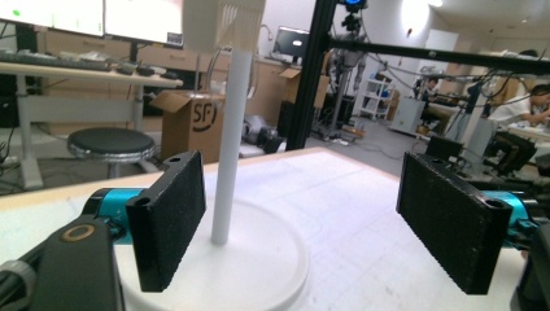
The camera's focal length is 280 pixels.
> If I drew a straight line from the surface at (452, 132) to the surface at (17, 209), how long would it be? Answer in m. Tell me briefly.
approx 3.92 metres
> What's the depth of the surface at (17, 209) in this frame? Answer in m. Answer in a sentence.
That's 0.32 metres.
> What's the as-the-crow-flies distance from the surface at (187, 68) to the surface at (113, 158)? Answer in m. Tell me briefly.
About 1.77 metres apart.
